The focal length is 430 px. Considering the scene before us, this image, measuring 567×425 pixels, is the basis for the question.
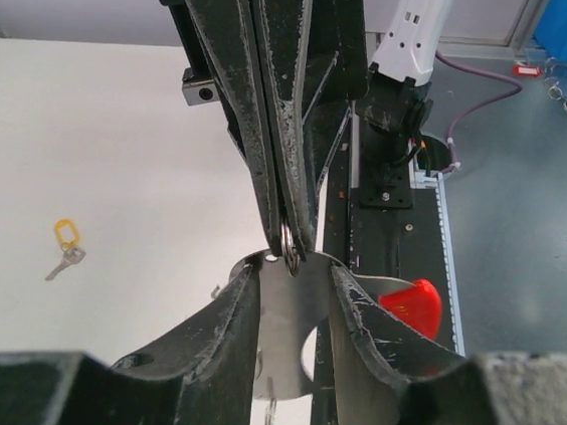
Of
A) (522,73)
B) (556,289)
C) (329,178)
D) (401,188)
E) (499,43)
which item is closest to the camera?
(556,289)

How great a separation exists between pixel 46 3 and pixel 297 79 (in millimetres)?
917

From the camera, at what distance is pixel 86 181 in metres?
0.625

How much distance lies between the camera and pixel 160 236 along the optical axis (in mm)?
567

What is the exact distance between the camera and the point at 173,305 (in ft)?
1.672

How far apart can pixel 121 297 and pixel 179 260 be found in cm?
8.0

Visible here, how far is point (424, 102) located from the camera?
1.708ft

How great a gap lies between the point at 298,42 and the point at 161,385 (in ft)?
0.344

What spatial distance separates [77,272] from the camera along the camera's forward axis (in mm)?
540

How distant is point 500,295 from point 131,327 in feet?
1.417

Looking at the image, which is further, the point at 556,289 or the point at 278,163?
the point at 556,289

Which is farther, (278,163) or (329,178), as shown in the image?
(329,178)

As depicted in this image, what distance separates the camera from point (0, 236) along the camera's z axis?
57.4 centimetres

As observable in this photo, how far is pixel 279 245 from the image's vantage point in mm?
127

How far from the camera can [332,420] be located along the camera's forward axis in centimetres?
43.4

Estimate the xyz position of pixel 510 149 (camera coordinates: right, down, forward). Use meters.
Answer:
(0.340, -0.095, 0.637)

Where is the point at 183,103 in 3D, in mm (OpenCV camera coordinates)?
(-164, -178, 719)

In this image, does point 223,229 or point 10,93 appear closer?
point 223,229

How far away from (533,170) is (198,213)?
481 mm

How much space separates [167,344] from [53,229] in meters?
0.571

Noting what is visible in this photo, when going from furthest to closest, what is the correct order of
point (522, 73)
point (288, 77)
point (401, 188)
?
point (522, 73) > point (401, 188) > point (288, 77)

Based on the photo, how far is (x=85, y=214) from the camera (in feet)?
1.942

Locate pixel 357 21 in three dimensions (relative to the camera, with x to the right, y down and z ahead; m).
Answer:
(0.028, -0.071, 0.161)
